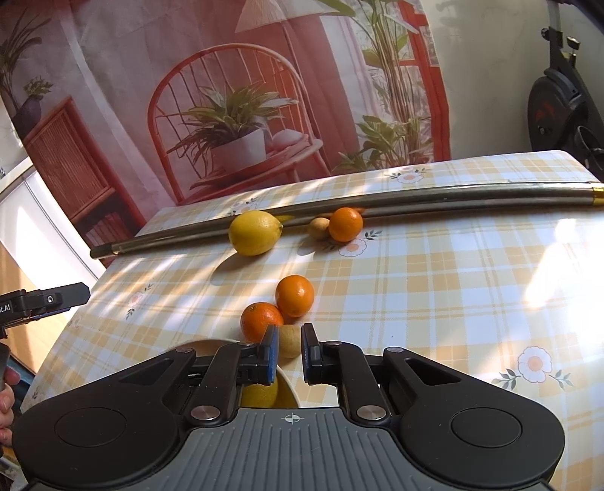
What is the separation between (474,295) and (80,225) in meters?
0.841

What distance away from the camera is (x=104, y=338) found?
33.0 cm

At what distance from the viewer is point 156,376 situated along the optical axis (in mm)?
75

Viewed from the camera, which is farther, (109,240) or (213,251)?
(109,240)

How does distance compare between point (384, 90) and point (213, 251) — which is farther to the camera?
point (384, 90)

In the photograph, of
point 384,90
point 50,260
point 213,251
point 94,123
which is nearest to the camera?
point 213,251

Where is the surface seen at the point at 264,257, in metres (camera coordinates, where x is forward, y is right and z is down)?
(0.338, -0.030, -0.009)

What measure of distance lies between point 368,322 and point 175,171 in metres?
0.615

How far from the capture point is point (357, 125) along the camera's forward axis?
2.335 ft

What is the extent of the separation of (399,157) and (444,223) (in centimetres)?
62.1

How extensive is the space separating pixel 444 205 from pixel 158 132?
2.040 ft

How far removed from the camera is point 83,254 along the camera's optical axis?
1.063 m

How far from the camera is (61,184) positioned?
53.2 centimetres

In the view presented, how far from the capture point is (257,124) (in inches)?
24.81

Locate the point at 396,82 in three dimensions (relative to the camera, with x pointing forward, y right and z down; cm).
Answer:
(64.7, 30.8, -52.4)

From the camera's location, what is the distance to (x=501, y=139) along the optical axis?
0.934 meters

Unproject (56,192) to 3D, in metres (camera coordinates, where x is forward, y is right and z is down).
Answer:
(0.535, -0.613, -0.190)

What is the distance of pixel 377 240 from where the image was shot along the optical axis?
0.288 m

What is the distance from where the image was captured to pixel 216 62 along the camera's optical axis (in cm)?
51.4

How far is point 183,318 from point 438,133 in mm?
920

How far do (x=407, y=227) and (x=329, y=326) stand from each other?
142mm

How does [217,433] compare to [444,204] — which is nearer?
[217,433]

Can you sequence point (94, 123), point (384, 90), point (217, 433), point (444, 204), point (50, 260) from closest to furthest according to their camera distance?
point (217, 433), point (444, 204), point (94, 123), point (384, 90), point (50, 260)
